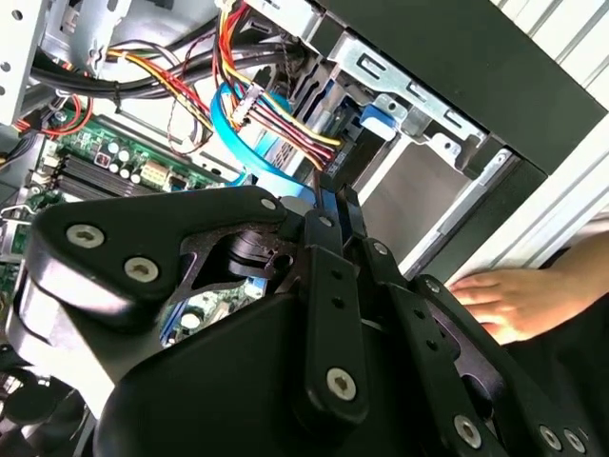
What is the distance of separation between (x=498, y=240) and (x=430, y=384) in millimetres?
402

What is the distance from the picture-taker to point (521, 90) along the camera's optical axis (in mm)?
159

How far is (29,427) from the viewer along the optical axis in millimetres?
307

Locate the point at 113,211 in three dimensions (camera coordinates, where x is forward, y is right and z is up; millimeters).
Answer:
(79, -40, 3)

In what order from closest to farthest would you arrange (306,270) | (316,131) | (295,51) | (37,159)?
1. (306,270)
2. (316,131)
3. (295,51)
4. (37,159)

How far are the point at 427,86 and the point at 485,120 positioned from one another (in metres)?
0.031

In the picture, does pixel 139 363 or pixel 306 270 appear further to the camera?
pixel 306 270

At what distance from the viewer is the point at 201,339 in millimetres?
70

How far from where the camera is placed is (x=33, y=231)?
66 mm

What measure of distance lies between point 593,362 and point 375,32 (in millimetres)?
568

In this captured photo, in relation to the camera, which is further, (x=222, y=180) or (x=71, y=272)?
(x=222, y=180)

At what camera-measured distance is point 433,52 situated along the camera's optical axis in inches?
5.79

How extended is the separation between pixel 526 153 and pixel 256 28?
0.533 feet

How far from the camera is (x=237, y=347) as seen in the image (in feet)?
0.234

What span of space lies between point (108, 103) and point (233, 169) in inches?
4.38

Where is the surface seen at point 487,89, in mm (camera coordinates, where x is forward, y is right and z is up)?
(157, 77, 57)

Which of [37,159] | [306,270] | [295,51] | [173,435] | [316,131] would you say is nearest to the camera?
[173,435]

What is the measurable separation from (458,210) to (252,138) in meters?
0.178

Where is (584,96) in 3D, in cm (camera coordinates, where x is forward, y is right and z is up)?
(16.3, 12.3, 5.7)

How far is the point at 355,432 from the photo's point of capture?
6.6 centimetres

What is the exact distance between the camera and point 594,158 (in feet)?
1.249

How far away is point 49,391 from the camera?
0.332 metres

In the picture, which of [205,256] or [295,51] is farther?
[295,51]
